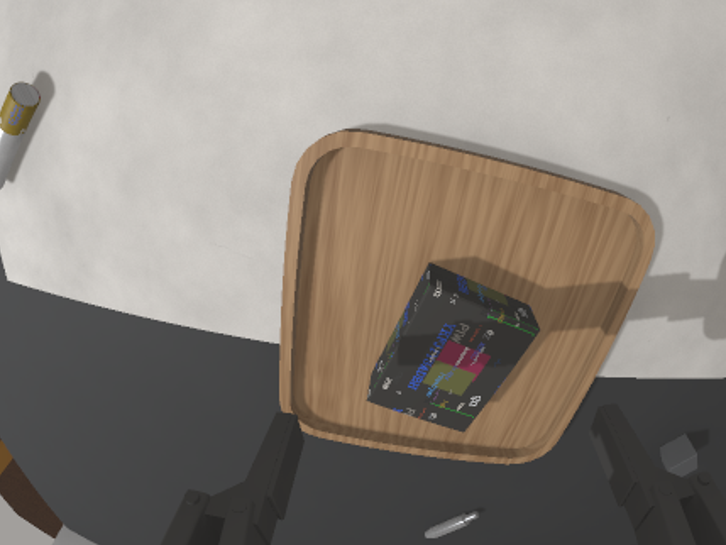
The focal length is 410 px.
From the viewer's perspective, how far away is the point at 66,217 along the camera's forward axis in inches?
7.58

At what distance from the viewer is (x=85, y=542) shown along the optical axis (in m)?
0.46

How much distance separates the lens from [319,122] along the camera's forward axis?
15.4 cm

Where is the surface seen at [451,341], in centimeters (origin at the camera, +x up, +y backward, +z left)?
(-2.8, -16.0, -3.5)

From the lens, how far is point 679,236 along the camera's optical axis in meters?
0.15

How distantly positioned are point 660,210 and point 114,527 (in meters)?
0.65

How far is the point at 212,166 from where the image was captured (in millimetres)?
168

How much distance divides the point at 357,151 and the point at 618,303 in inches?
5.30

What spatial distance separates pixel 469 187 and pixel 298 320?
0.329 ft

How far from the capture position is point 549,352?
182 millimetres

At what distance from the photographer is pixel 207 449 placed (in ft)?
0.86

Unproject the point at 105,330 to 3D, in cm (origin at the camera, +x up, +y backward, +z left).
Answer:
(-3.8, -22.6, 16.8)

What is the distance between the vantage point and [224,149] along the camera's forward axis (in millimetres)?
164
